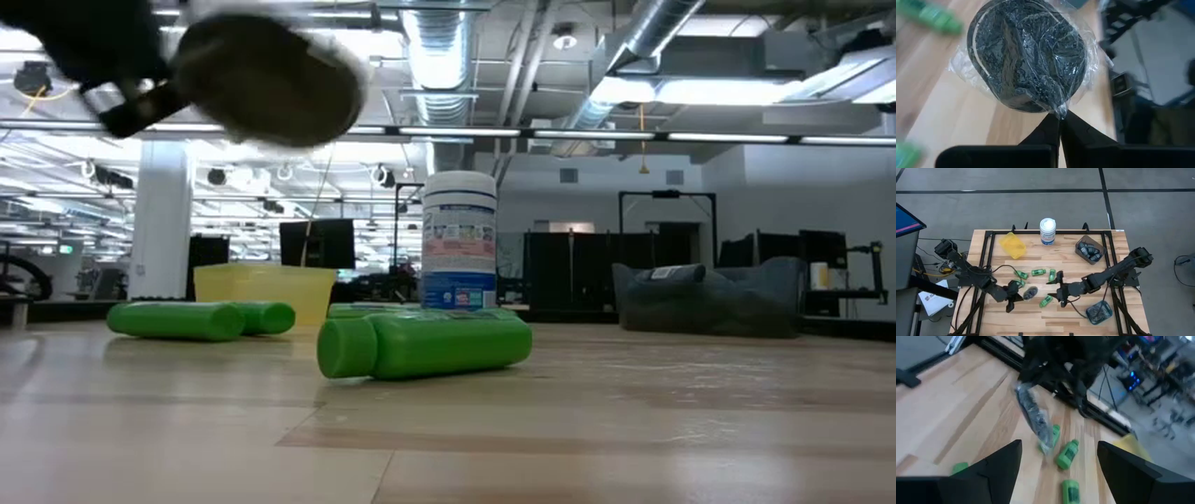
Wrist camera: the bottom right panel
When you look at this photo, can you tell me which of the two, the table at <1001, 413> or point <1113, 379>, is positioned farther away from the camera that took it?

Point <1113, 379> is the farther one.

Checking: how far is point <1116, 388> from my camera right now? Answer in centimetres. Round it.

I'd say 438 centimetres.

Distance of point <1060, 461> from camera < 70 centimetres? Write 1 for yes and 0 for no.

1

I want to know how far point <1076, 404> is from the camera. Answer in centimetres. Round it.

It's 57 centimetres away.

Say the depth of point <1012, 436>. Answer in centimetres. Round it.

It's roughly 36 centimetres from the lens.

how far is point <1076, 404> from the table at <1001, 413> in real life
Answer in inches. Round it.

About 12 inches.

